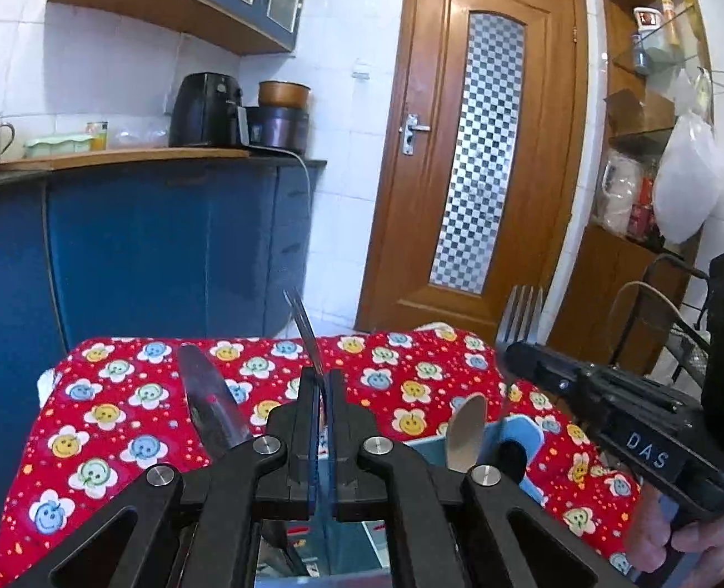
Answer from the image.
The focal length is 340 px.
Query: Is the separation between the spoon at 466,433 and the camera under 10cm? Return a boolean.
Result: false
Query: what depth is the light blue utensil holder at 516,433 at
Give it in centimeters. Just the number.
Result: 19.8
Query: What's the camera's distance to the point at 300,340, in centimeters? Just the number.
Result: 43.3
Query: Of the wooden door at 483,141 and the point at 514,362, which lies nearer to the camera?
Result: point at 514,362
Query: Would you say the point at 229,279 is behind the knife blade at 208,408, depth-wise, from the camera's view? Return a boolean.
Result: true
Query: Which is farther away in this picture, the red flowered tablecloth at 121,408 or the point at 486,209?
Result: point at 486,209
